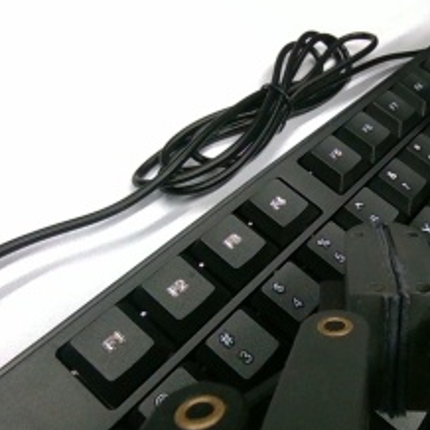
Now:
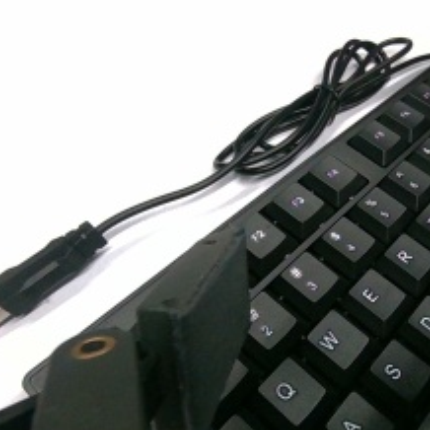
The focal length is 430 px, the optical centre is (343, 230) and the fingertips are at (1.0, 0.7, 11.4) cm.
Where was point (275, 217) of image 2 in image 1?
[203, 260]
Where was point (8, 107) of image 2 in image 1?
out of view
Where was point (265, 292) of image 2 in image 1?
[182, 367]
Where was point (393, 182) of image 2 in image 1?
[351, 214]
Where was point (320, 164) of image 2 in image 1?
[263, 190]
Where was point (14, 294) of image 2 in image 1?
out of view
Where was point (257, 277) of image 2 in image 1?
[175, 343]
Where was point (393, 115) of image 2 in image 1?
[353, 129]
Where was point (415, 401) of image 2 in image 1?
out of view
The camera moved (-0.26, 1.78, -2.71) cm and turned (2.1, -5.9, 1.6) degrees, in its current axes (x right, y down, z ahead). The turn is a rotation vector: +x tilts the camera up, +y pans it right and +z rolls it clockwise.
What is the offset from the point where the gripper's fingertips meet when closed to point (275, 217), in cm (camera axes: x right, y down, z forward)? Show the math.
Same point in image 1: (203, 260)
Lens distortion: small
With the camera's turn undone = (203, 260) rotated by (-2.1, 5.9, -1.6) degrees = (251, 278)
Parallax in y = 278 - 217 = 61 px
Pixels from centre = 278 - 230 = 48 px
Depth = (focal length × move down - pixels from centre × move ahead) / parallax = (430 × 1.78 - 48 × (-2.71)) / 61 = (765.4 - (-130.08)) / 61 = 895.48 / 61 = 14.7 cm
Right of the camera = (x - centre x) × depth / focal length = (275 - 343) × 14.7 / 430 = -2.3 cm
Down from the camera = (y - centre y) × depth / focal length = (217 - 230) × 14.7 / 430 = -0.4 cm
From the fingertips = (right, down, depth) - fingertips = (-2.3, -0.4, 14.7) - (1.0, 0.7, 11.4) = (-3.3, -1.1, 3.3) cm
Is that point where the fingertips would close? no
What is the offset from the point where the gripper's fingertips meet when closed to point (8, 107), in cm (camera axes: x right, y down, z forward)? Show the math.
Same point in image 1: out of view, so can't triangulate
Estimated depth ≈ 19.0 cm
Right of the camera ≈ -15.0 cm
Down from the camera ≈ -5.5 cm
From the fingertips = (right, down, depth) - fingertips = (-15.0, -5.5, 19.0) - (1.0, 0.7, 11.4) = (-16.0, -6.2, 7.6) cm
Is that point where the fingertips would close? no
